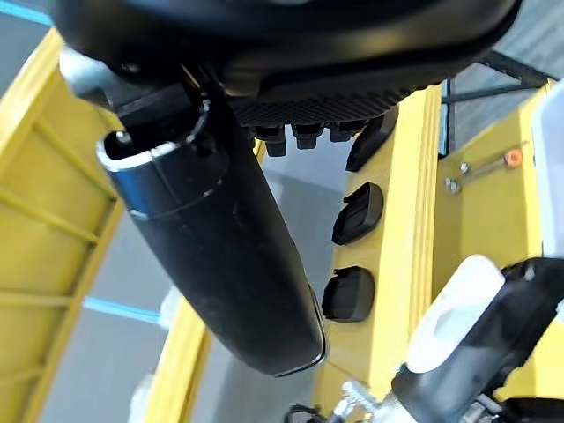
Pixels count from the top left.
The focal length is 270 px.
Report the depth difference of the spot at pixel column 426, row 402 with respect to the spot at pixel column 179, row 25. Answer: It's 15.4 centimeters deeper.
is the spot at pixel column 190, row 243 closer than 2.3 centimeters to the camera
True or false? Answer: false
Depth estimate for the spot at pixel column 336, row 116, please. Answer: It's 7.0 centimeters away.
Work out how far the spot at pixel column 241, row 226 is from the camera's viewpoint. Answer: It's roughly 5.3 centimeters from the lens.
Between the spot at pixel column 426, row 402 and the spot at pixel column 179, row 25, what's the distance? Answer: My estimate is 25.4 centimeters.
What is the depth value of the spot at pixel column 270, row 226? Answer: Approximately 5.8 centimeters.
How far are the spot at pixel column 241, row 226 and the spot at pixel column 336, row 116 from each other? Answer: Somewhere around 4.0 centimeters.
